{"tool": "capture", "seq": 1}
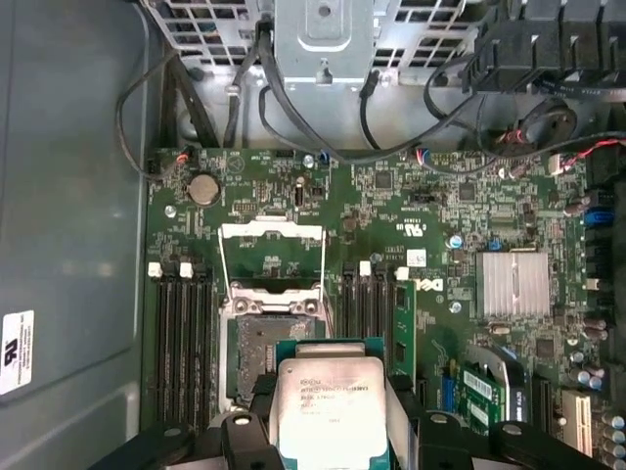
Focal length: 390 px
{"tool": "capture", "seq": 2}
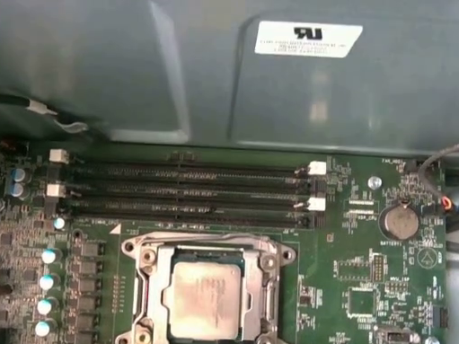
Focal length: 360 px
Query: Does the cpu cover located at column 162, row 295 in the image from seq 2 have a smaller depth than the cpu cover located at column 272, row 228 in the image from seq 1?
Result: Yes
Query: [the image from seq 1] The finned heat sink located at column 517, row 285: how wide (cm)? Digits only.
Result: 4.7
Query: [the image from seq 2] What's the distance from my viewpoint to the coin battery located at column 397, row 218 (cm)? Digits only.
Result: 20.8
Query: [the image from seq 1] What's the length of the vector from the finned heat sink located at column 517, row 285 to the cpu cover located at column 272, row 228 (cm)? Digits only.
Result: 16.5
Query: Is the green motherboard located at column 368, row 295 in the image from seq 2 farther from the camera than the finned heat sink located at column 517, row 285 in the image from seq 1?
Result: No
